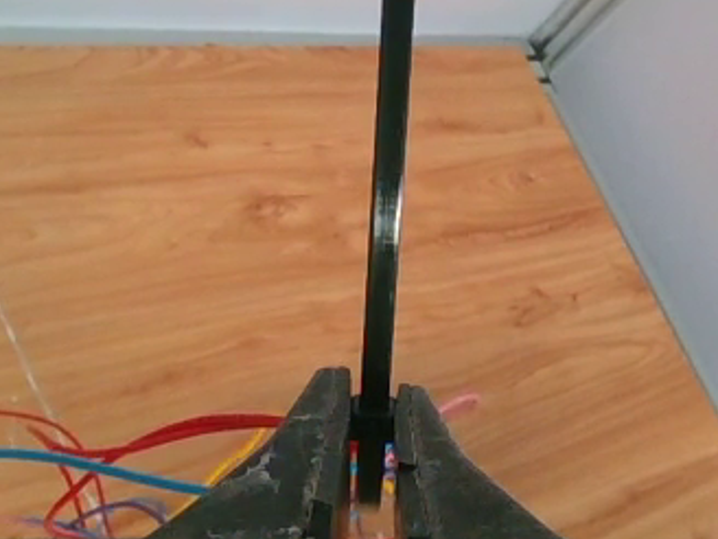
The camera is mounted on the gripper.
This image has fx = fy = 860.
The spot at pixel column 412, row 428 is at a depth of 11.5cm.
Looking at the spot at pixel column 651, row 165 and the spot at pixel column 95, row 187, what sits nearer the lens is the spot at pixel column 95, row 187.
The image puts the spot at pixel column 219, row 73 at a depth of 67.8cm.
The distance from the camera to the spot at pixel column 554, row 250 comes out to 76.7cm.
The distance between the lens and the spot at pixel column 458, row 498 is 9.1cm.
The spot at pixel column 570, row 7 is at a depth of 90.0cm.
